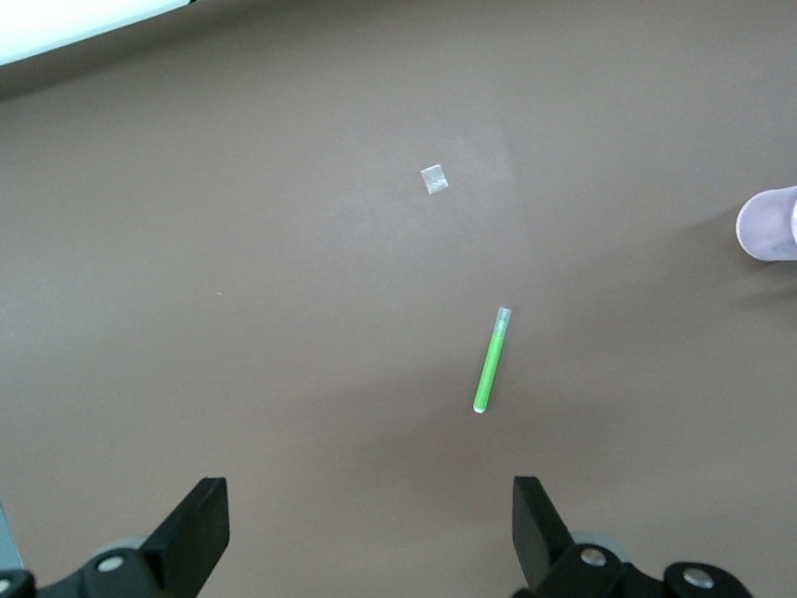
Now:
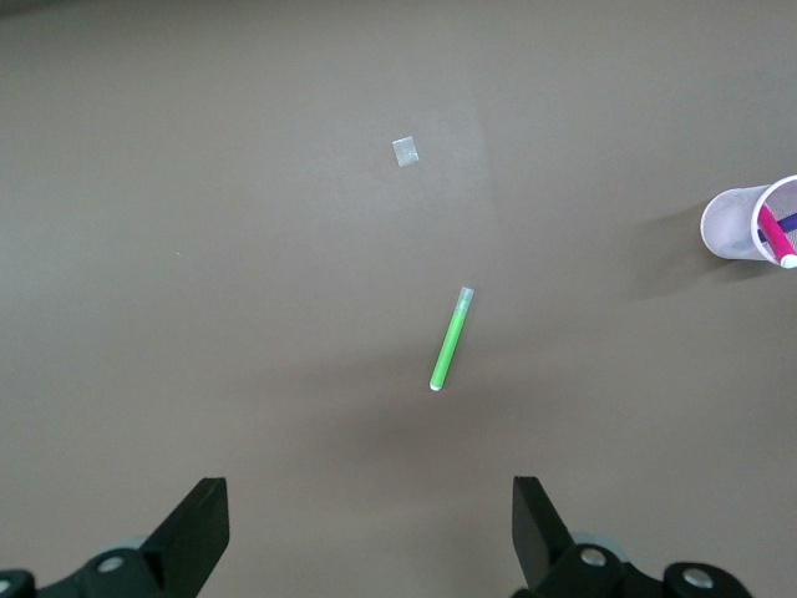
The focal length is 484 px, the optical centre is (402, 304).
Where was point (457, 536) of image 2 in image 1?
[511, 561]
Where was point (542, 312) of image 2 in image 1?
[581, 327]
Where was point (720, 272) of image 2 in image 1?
[761, 274]
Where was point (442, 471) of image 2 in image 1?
[492, 495]
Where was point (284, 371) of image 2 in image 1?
[327, 402]
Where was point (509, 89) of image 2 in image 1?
[532, 111]
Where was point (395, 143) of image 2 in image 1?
[423, 172]
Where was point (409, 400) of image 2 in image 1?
[453, 424]
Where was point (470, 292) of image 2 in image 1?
[507, 312]
